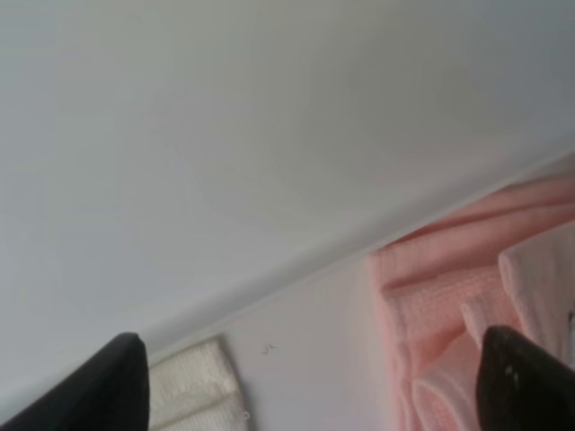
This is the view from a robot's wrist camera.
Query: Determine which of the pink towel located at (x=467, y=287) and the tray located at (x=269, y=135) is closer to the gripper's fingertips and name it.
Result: the tray
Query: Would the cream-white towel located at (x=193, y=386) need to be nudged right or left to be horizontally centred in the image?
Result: right
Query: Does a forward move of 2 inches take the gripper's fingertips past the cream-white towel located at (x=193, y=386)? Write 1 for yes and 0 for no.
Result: 0
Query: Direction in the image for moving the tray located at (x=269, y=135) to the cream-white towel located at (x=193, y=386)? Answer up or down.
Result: down
